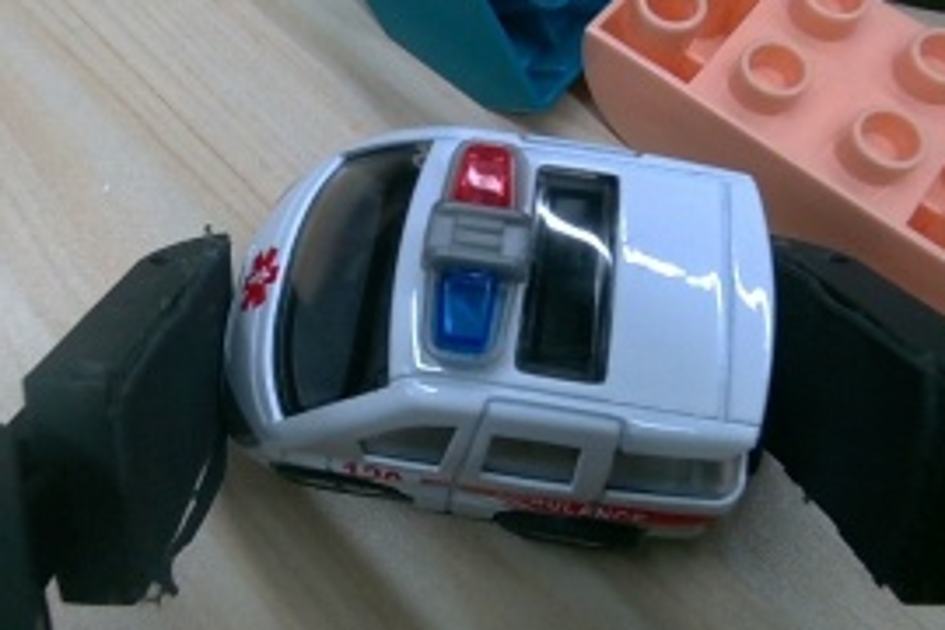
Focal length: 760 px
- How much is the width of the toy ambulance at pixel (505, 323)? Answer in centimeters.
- approximately 5.7 centimeters
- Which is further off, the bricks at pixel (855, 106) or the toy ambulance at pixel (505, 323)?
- the bricks
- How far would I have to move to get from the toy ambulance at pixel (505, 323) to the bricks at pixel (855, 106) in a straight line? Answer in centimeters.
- approximately 6.2 centimeters
